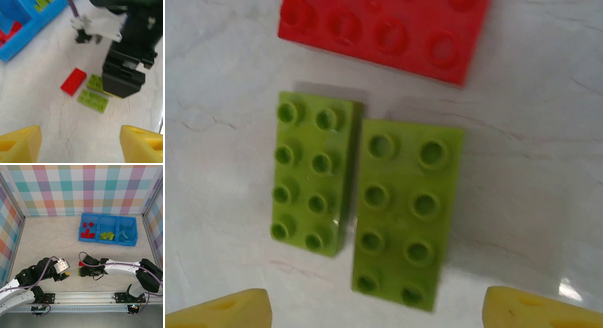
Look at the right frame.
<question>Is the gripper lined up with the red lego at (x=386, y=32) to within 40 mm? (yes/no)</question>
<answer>No</answer>
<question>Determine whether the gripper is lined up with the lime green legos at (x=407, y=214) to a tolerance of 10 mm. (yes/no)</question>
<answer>No</answer>
